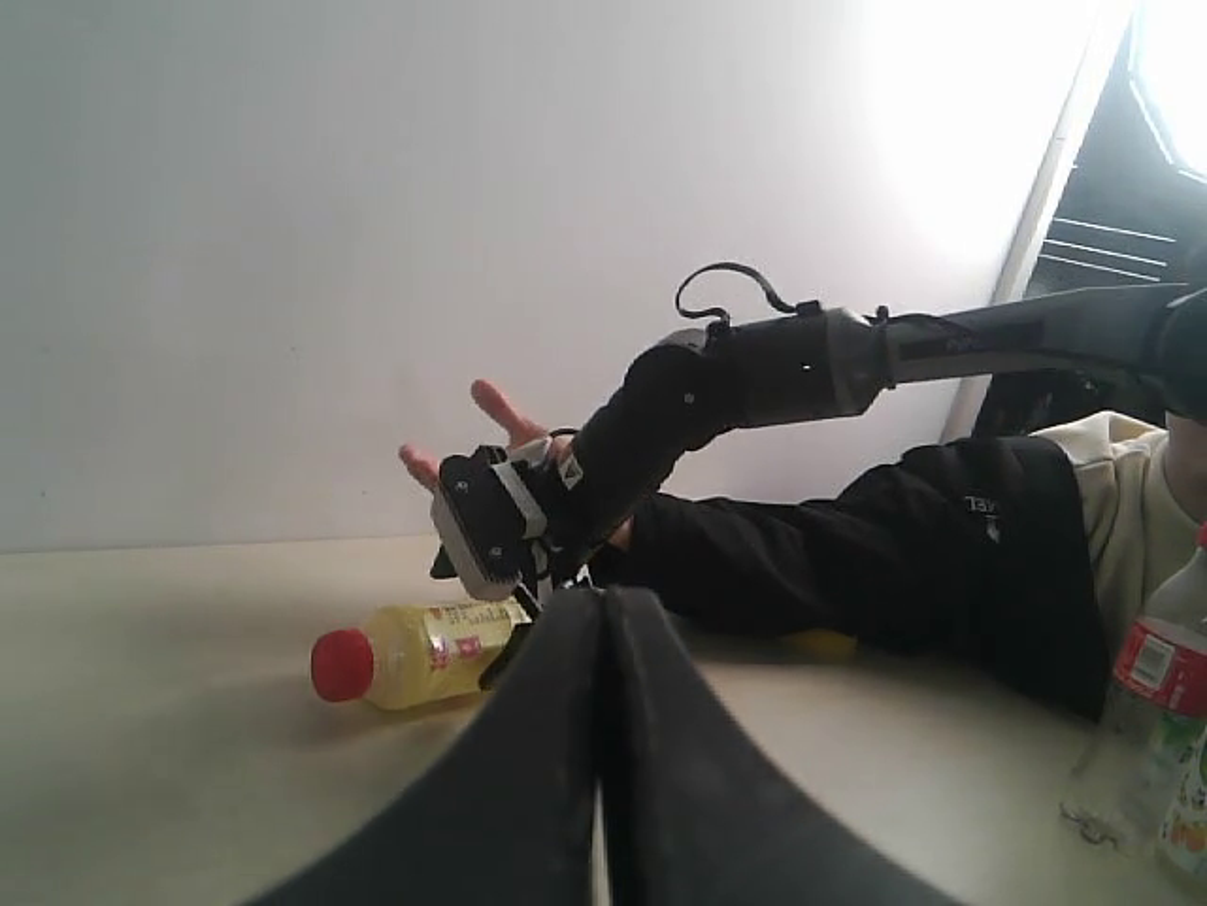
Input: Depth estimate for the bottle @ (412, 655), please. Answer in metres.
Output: It's 0.556 m away.
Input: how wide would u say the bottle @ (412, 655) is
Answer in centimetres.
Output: Something like 5.6 cm.
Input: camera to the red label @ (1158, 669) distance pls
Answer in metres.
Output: I'd estimate 0.548 m.
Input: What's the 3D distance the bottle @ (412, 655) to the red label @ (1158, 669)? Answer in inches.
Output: Around 17.3 in.
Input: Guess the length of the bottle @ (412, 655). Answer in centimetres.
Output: Somewhere around 11.7 cm.
